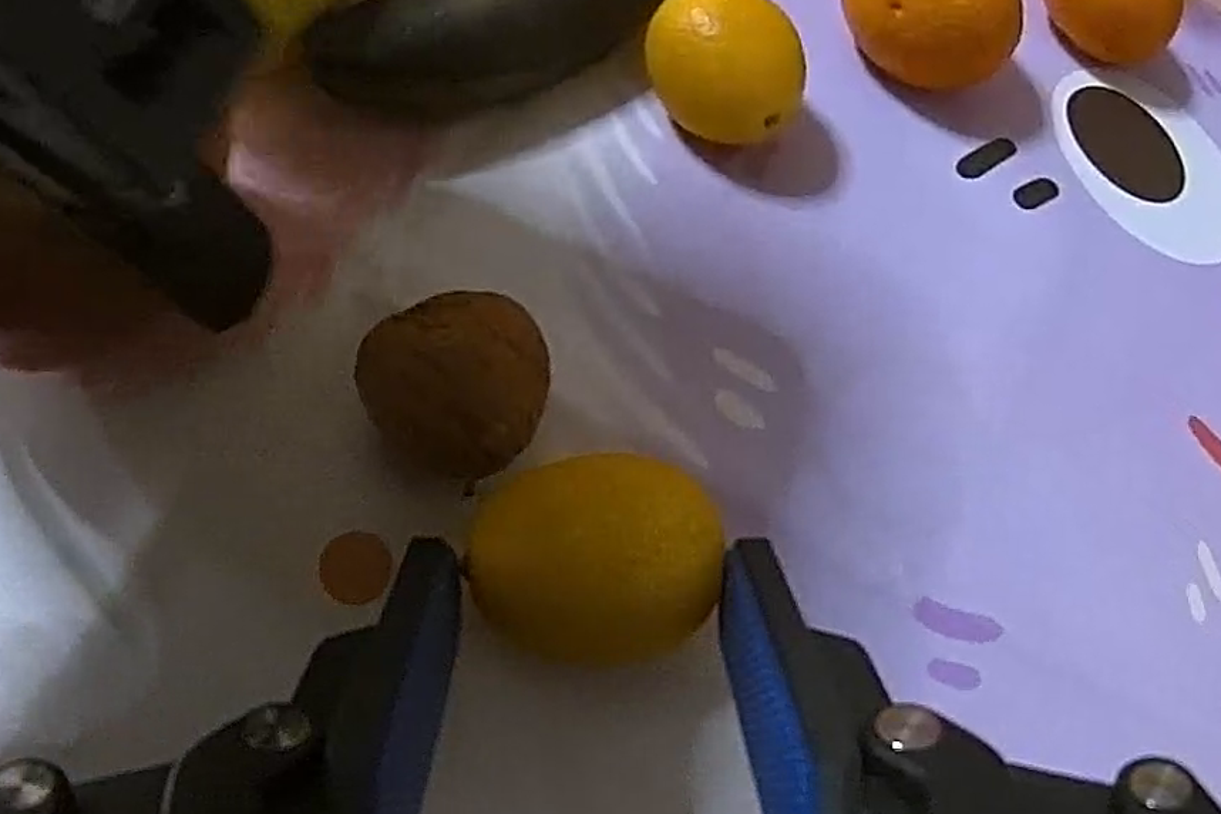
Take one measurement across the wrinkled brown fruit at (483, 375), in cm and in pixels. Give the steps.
Physical size ≈ 3.0 cm
Endpoints: (376, 429), (547, 344)
Size in the image = √((547 - 376)² + (429 - 344)²) = 191 px
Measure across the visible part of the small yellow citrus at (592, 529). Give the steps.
Physical size ≈ 2.9 cm
Endpoints: (584, 455), (607, 666)
Size in the image = √((607 - 584)² + (666 - 455)²) = 212 px
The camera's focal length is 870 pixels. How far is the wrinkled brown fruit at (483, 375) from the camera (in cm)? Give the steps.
Depth = focal length × physical size / size in the image = 870 × 3.0 / 191 = 13.7 cm
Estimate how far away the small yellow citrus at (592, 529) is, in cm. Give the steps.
Depth = focal length × physical size / size in the image = 870 × 2.9 / 212 = 11.9 cm
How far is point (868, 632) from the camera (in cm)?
13.4
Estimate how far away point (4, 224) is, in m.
0.111
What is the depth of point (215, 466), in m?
0.140
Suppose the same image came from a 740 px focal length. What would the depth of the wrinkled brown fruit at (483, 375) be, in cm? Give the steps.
Depth = focal length × physical size / size in the image = 740 × 3.0 / 191 = 11.6 cm
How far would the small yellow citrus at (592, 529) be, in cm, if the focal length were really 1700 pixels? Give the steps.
Depth = focal length × physical size / size in the image = 1700 × 2.9 / 212 = 23.3 cm
